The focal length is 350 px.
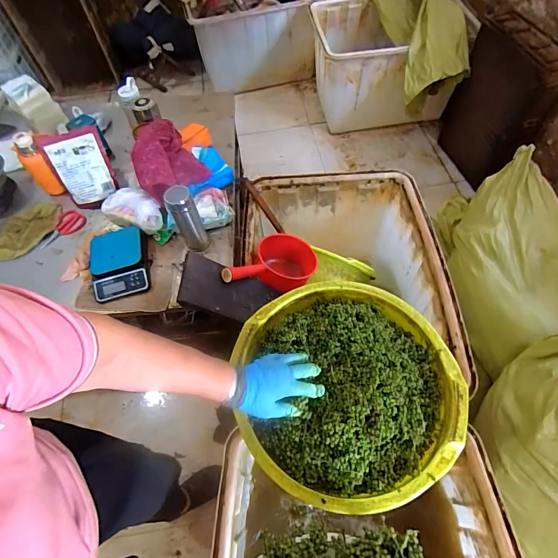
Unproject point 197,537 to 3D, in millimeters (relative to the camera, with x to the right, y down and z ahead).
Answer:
(-247, 783, 1047)

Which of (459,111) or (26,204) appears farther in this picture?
(459,111)

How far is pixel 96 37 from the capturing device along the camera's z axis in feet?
6.214

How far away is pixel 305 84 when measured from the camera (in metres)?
2.086

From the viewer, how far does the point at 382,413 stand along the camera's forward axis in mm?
571

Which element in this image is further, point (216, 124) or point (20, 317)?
point (216, 124)

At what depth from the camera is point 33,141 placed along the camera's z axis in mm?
1035

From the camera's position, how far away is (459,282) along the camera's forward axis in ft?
3.557

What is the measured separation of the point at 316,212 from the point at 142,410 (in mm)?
966

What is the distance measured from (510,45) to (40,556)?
1.822 metres

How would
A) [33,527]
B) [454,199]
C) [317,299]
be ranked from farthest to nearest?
1. [454,199]
2. [317,299]
3. [33,527]

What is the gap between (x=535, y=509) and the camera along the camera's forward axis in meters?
0.818

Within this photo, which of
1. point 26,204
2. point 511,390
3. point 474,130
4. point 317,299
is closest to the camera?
point 317,299

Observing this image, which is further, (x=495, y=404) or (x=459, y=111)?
(x=459, y=111)

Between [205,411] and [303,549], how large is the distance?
865 millimetres

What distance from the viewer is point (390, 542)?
1.514 feet

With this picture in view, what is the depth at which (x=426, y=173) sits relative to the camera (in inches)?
69.34

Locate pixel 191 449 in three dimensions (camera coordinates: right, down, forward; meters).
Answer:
(-0.298, 0.583, 1.180)

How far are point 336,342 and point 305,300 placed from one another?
13.0 centimetres

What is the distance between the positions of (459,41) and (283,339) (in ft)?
5.254

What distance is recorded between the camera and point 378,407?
574 mm

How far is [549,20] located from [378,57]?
66.3 centimetres

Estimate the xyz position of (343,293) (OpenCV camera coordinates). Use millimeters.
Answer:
(139, 32, 746)
